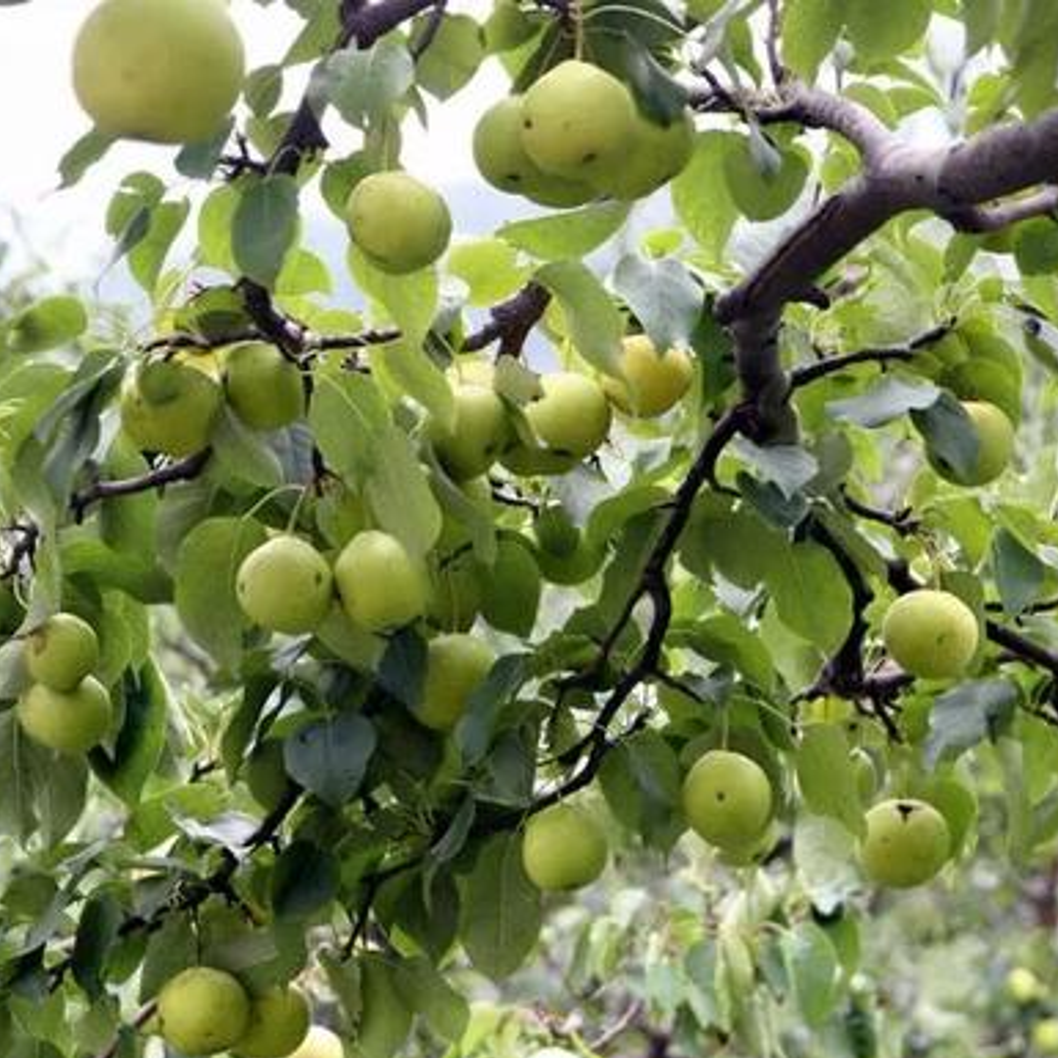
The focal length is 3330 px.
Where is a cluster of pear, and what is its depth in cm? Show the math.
Position in the image: (553, 413)
Edges: (432, 446), (693, 369)
Span in pixels = √((693 − 432)² + (446 − 369)²) = 272 px
Physical span ≈ 15.2 cm
Distance = focal length × physical span ÷ span in pixels = 3330 × 15.2 ÷ 272 = 186.1 cm
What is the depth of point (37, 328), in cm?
183.2
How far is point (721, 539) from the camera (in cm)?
191.6
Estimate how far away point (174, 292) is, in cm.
174.5
